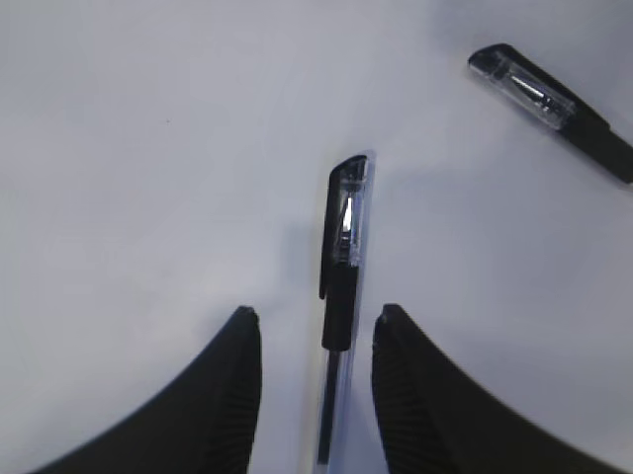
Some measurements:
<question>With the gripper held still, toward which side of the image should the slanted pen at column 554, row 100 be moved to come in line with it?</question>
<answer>left</answer>
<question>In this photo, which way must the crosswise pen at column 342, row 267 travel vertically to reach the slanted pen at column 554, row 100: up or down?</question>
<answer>up</answer>
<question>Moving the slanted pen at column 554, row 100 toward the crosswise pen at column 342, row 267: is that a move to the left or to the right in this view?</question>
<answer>left</answer>
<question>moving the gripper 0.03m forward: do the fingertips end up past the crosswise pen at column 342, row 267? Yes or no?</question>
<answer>no</answer>
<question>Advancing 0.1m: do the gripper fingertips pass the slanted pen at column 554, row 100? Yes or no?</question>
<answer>yes</answer>
